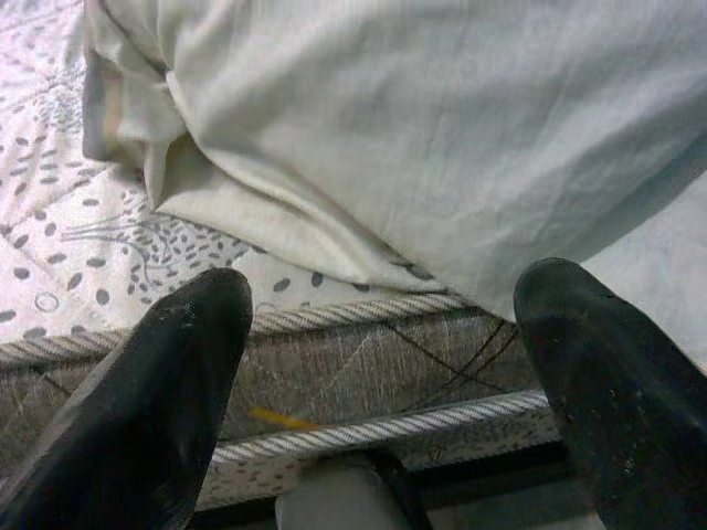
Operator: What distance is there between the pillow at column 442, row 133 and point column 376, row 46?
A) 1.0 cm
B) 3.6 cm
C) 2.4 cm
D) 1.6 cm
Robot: B)
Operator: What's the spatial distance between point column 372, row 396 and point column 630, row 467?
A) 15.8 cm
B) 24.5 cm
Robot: A)
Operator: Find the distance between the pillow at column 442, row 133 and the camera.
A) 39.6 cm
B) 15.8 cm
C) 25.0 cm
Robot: B)
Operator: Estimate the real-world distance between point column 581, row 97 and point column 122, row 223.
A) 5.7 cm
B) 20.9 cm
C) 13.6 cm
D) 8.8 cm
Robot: B)
